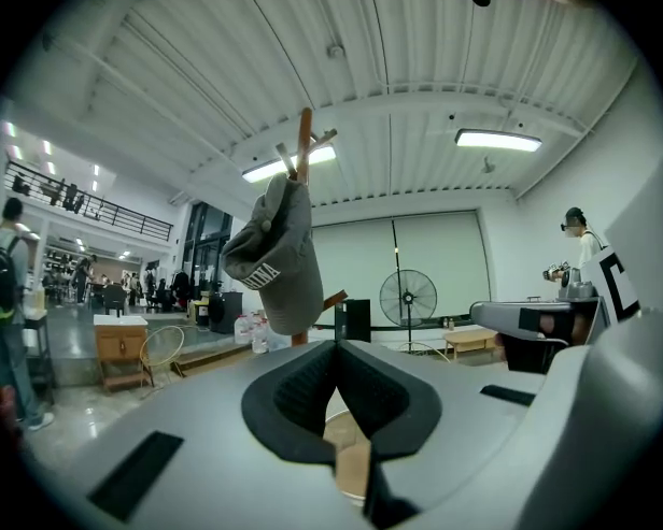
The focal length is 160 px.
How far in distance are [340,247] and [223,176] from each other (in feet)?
8.924

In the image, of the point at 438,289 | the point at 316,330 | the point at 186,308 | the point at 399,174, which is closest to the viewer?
the point at 399,174

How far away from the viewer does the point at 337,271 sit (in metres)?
3.625

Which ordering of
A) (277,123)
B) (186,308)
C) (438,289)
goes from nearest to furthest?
1. (277,123)
2. (438,289)
3. (186,308)

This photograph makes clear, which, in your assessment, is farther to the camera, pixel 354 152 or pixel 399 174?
pixel 399 174

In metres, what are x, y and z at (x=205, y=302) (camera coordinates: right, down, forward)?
(-3.443, 1.046, 3.804)

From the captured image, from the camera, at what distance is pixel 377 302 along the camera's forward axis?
327.1 centimetres

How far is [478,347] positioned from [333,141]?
3.469 m

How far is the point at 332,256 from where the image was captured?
12.143ft

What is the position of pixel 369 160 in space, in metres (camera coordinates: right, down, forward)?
(0.580, -1.605, 2.208)

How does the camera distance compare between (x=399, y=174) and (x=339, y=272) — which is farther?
(x=339, y=272)

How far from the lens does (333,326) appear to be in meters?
3.461

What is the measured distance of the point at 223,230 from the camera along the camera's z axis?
4.833m

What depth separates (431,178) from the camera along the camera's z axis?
251.3 centimetres

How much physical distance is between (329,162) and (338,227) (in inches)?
64.90

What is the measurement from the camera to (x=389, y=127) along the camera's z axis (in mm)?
1579

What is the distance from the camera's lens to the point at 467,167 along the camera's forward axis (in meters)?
2.029

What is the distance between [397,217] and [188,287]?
7128mm

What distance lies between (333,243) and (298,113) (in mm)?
2645

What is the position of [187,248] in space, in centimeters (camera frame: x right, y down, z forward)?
(-579.3, -60.6, 538.6)

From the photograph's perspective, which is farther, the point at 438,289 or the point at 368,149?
the point at 438,289

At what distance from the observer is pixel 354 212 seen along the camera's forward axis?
11.213 ft

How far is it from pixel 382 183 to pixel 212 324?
4867 millimetres
